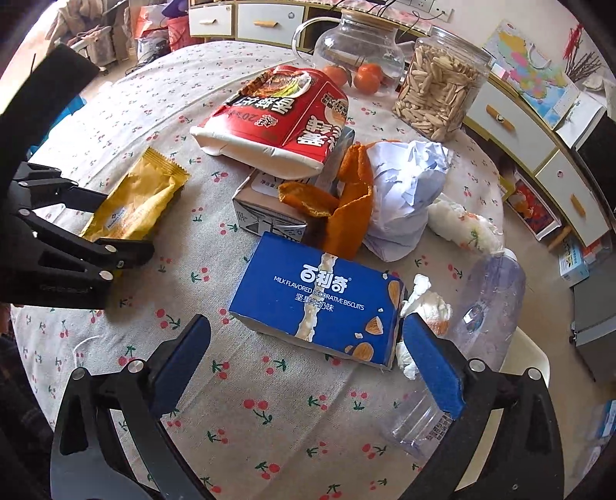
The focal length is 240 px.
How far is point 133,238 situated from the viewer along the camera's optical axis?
0.445ft

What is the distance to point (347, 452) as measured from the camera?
104 millimetres

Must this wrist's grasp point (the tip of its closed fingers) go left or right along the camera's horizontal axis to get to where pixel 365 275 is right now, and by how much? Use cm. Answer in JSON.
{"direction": "right", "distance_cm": 3.3}

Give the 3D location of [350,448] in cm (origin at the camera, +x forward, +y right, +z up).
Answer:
(10.6, 2.6, -12.1)

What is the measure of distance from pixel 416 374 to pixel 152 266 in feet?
0.647

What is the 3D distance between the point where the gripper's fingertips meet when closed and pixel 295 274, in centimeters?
2.5

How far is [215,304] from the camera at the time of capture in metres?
0.138

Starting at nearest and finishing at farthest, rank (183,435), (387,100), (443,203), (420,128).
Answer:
(183,435) < (443,203) < (420,128) < (387,100)

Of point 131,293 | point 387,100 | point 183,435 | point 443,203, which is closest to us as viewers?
point 183,435

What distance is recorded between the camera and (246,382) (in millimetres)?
119

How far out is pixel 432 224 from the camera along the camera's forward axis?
0.565ft

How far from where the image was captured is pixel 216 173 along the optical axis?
185 millimetres

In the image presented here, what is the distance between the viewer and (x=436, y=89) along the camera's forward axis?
207mm

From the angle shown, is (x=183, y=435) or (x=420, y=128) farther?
(x=420, y=128)

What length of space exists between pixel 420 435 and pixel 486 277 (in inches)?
5.34

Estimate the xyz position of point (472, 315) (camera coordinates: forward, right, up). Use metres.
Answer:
(0.160, 0.139, -0.054)

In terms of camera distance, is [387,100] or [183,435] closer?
[183,435]

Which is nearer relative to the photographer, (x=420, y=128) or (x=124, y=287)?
(x=124, y=287)

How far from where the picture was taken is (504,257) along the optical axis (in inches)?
5.55

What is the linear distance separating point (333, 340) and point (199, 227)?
0.121 metres

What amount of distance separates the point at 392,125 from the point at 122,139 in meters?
0.330

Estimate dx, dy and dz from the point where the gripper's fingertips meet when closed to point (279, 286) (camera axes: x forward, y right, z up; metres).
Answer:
(0.000, -0.017, 0.017)

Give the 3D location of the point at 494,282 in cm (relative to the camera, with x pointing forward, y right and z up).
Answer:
(15.2, 15.5, -2.6)

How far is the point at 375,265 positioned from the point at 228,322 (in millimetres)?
106

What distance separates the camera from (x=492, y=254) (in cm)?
14.6

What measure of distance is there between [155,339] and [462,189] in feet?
1.033

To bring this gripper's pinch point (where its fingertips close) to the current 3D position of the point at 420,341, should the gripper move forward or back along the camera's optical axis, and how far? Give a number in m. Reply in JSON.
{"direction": "back", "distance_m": 0.041}
